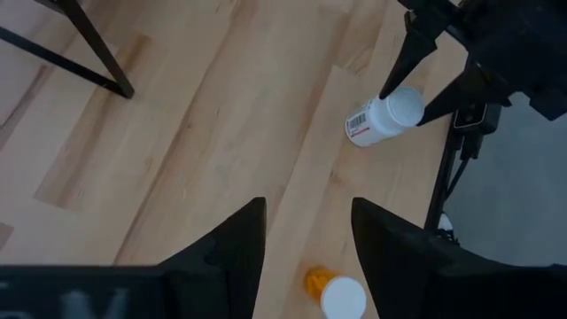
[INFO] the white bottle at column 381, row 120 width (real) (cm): 4.4
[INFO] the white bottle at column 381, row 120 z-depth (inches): 11.8
